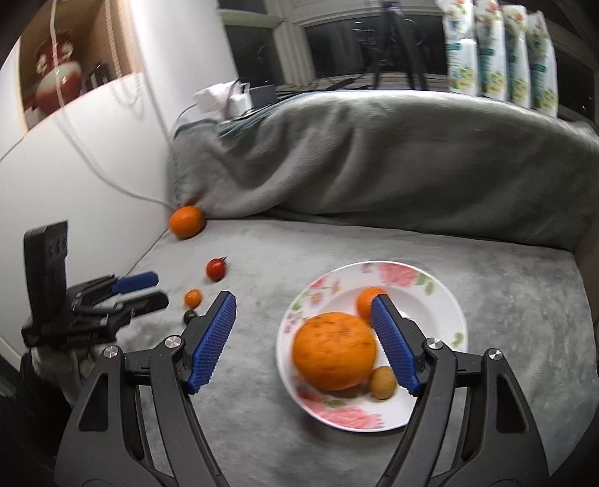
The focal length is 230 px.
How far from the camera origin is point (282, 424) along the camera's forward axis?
0.158 metres

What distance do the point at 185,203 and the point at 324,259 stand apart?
1.102 feet

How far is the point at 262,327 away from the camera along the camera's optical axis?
25.4 cm

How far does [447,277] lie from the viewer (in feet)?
0.791

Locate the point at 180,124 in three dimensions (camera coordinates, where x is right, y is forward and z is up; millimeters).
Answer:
(-299, 464, 275)

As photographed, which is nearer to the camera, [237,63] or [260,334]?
[260,334]

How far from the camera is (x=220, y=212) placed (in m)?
0.451

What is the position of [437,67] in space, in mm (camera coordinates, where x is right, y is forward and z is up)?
(567, 644, 706)

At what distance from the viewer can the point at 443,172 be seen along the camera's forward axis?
0.244m

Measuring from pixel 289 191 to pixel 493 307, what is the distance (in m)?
0.334

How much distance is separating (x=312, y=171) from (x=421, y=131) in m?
0.161

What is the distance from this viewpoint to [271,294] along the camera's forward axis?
290mm

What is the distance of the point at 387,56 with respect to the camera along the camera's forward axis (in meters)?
0.261

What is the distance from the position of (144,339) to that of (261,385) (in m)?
0.203

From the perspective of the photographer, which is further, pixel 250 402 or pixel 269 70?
pixel 269 70

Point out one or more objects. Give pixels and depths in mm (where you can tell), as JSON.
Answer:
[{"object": "tiny orange fruit", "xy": [193, 298], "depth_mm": 295}, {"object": "red tomato", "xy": [216, 269], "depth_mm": 325}, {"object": "floral plate", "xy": [442, 300], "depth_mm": 195}, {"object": "small brown fruit", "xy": [383, 382], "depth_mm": 153}, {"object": "white wall", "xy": [75, 180]}]

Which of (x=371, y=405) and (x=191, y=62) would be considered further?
(x=191, y=62)

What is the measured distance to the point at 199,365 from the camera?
2.66 inches
